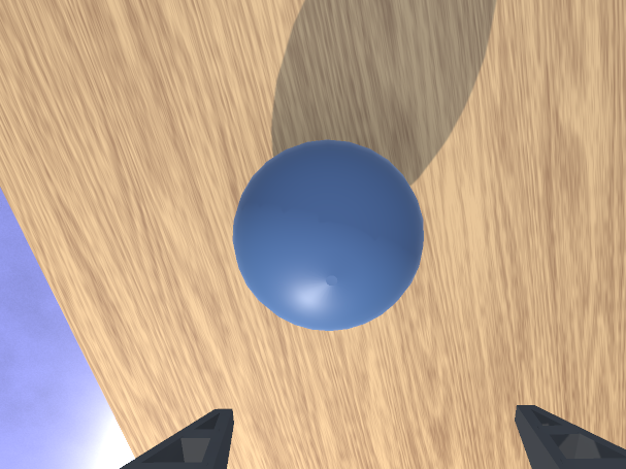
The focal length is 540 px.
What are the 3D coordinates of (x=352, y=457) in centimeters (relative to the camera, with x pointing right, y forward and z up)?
(2.2, 30.0, -12.3)

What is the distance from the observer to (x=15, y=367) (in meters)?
0.274

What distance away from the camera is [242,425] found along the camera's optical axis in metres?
0.290

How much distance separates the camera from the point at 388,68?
0.215m

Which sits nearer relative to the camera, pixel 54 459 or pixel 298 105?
pixel 298 105

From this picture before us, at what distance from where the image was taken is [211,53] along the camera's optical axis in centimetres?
21.3

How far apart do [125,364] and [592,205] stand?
0.235 meters

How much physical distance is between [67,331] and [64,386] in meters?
0.034

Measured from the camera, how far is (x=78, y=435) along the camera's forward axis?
29.3cm

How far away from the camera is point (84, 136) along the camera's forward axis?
0.226m

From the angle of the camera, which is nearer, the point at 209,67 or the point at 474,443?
the point at 209,67

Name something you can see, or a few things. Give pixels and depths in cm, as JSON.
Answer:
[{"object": "ball", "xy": [328, 235], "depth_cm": 17.0}]

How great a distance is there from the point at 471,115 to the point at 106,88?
149 millimetres

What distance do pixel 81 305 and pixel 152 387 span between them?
0.184 ft

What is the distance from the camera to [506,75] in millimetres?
217

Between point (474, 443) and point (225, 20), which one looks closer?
point (225, 20)

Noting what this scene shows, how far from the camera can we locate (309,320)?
0.186 m

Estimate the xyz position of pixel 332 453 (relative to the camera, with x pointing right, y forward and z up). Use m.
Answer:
(0.011, 0.298, -0.120)
